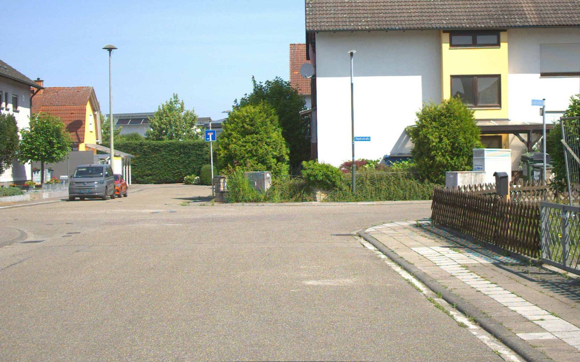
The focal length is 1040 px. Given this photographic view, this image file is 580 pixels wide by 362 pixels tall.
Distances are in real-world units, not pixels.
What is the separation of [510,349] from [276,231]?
505 inches

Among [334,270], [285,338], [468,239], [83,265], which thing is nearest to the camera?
[285,338]

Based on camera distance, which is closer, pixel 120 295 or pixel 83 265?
pixel 120 295

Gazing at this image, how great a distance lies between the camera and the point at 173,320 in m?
9.56

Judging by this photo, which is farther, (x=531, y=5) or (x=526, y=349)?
(x=531, y=5)

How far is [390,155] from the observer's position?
141ft

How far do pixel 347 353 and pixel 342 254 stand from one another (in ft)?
26.8

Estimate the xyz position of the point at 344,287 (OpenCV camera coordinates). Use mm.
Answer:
(663, 1278, 12070)

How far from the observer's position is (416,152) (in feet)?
138

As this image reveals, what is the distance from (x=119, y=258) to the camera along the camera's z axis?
15.7 m

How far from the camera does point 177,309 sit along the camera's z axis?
10125 mm

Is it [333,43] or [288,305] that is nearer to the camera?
[288,305]

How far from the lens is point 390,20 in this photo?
4215 cm

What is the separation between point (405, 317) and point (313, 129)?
130 feet

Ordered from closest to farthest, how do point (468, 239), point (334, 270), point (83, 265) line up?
point (334, 270) → point (83, 265) → point (468, 239)

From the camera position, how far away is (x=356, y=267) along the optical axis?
46.9ft

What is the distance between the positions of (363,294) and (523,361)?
12.4 feet

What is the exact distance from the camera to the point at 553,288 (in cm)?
1155

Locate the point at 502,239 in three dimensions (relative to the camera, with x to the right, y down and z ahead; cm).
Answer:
(343, 99, 1659)

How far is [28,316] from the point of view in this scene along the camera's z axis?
9.75 m

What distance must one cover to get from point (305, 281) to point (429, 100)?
102ft

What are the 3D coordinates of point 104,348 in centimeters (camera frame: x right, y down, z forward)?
(-142, 132, 803)

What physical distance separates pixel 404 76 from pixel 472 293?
31.9 m
